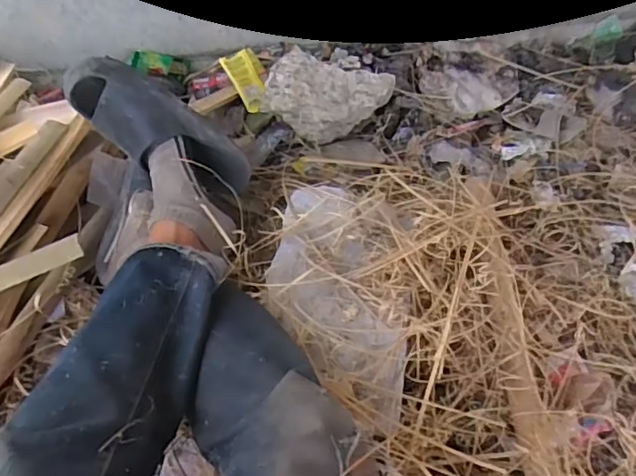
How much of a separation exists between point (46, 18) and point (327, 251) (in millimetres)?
714

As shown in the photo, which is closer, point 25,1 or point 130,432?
point 130,432

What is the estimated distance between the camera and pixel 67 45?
106.5cm

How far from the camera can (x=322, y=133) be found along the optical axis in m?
1.02

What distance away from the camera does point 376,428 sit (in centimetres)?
64.6

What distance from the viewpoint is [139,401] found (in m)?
0.53

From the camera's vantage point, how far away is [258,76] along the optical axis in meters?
1.07

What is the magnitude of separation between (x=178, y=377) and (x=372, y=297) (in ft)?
0.86

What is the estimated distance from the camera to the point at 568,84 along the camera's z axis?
1.17 m

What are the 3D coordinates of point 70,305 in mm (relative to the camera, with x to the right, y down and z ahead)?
(-367, 99, 827)

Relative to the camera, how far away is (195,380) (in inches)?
23.64

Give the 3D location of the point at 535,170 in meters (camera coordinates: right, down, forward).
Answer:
(0.391, -0.122, 1.004)

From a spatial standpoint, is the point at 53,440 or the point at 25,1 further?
the point at 25,1

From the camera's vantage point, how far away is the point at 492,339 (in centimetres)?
70.4

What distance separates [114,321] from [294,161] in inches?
20.71

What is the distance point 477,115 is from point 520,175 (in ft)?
0.55

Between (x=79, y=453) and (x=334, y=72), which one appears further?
(x=334, y=72)

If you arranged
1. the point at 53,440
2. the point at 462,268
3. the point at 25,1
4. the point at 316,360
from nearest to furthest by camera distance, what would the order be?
1. the point at 53,440
2. the point at 316,360
3. the point at 462,268
4. the point at 25,1

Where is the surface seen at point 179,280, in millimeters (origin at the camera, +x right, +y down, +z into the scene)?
(-165, 50, 666)

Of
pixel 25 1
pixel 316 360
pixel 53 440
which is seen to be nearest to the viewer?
pixel 53 440

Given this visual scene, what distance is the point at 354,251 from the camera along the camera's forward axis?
769mm

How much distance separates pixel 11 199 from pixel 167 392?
0.39 meters

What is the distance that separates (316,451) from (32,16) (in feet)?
3.19
